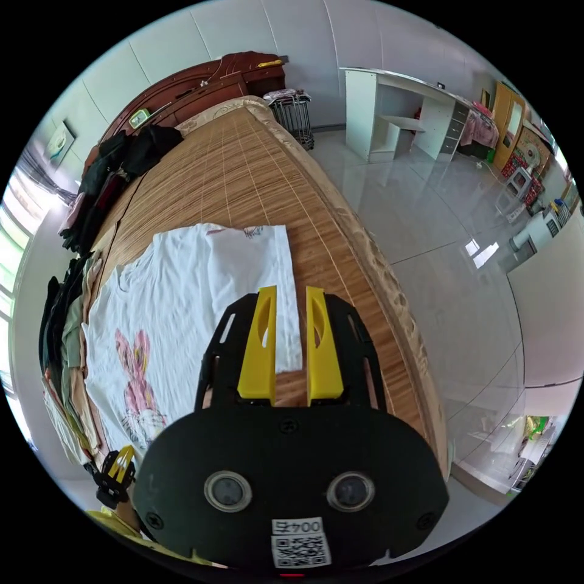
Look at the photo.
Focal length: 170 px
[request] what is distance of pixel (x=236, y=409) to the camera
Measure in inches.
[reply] 1.9 in
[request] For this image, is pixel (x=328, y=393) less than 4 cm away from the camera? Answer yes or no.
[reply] no
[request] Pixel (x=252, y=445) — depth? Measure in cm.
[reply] 3.9 cm
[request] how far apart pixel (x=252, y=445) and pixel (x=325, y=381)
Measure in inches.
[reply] 1.5 in
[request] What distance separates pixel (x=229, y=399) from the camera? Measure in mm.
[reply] 57 mm
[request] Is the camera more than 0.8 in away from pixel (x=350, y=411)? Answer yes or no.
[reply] yes
